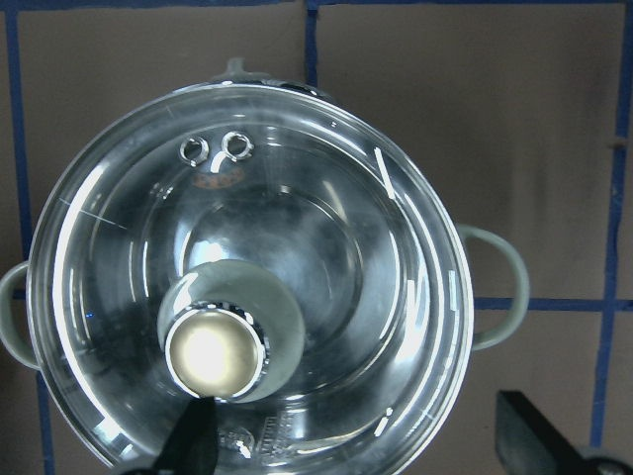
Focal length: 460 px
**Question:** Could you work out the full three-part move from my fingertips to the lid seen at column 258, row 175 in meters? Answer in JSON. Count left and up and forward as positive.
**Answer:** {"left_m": 0.054, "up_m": 0.083, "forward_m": 0.172}

